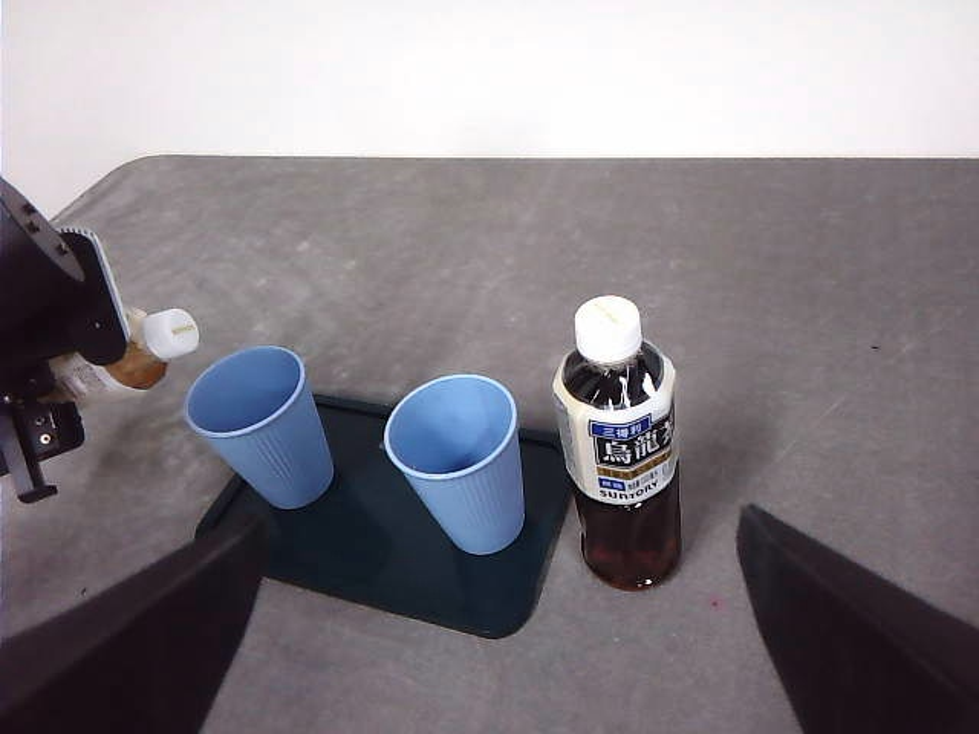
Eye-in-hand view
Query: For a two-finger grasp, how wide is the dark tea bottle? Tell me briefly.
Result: 5.5 cm or so.
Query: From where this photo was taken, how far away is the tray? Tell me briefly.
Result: I'd estimate 49.3 cm.
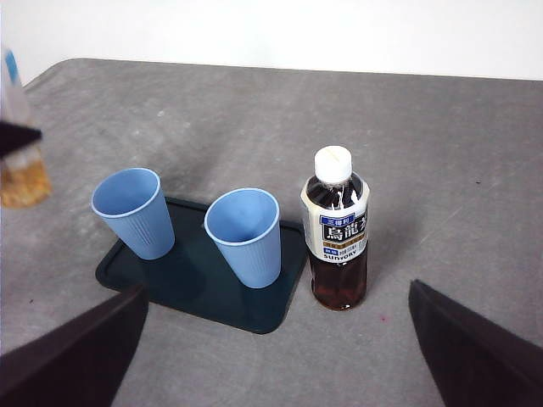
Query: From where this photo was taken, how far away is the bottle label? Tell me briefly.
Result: I'd estimate 34.0 cm.
